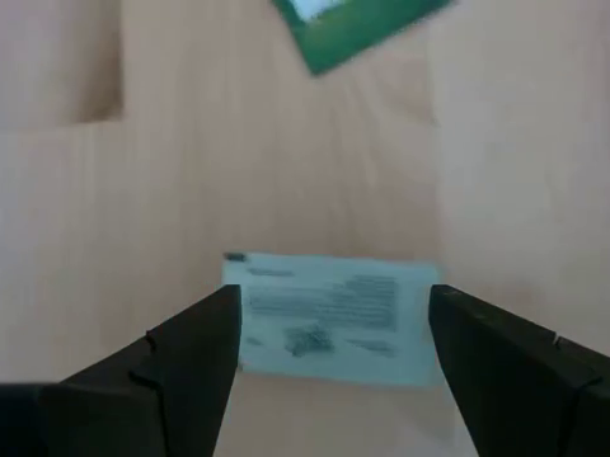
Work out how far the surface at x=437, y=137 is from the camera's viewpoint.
Approx. 119 millimetres.
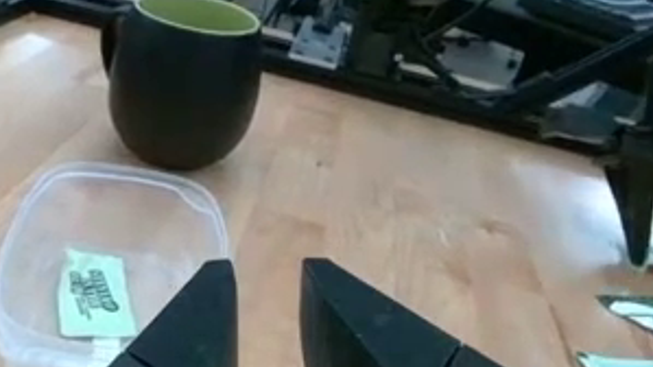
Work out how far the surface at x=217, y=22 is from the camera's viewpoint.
Approx. 484 millimetres.
